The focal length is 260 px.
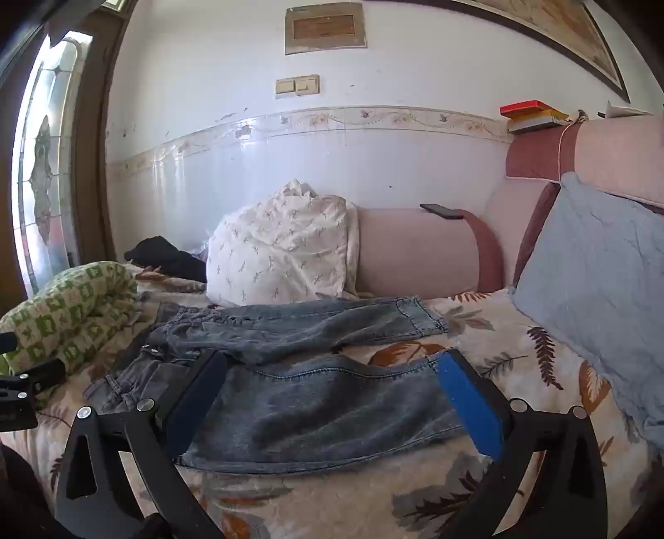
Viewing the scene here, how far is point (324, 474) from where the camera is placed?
0.21m

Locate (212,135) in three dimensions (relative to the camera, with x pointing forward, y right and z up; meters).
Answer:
(0.845, -0.477, 0.573)

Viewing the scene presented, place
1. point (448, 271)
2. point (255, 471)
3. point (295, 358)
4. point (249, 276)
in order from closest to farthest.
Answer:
1. point (255, 471)
2. point (295, 358)
3. point (249, 276)
4. point (448, 271)

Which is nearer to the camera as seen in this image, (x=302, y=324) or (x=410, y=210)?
(x=302, y=324)

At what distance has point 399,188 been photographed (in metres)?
0.88

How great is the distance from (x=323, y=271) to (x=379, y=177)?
49.2 centimetres

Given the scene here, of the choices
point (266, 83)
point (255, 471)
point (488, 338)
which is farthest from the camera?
point (266, 83)

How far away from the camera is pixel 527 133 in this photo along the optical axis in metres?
0.66

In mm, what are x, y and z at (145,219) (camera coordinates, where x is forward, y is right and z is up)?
(971, -888, 272)

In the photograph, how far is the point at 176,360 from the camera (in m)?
0.33

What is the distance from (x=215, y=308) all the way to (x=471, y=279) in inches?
27.76

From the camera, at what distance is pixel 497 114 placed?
2.434ft

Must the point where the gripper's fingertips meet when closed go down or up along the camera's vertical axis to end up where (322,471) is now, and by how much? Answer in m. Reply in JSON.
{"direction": "down", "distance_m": 0.158}

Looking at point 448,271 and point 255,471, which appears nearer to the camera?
point 255,471

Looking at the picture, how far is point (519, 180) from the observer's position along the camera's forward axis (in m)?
0.69

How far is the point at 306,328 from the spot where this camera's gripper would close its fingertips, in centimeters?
34.7

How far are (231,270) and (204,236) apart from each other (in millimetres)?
502

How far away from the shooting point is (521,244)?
61.2cm

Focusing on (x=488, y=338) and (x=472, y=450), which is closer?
(x=472, y=450)

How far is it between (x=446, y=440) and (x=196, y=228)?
109.6 centimetres

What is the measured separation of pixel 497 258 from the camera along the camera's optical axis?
680mm

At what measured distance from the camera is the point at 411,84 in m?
0.74

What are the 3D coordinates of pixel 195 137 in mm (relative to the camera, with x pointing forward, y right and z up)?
(848, -563, 582)

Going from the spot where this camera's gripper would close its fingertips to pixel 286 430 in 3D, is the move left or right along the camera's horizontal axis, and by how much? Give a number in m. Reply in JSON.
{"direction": "left", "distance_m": 0.047}

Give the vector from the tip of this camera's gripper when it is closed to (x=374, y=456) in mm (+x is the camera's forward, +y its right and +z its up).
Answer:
(88, 46, -153)

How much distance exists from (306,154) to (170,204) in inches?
25.15

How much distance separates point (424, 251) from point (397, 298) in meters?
0.15
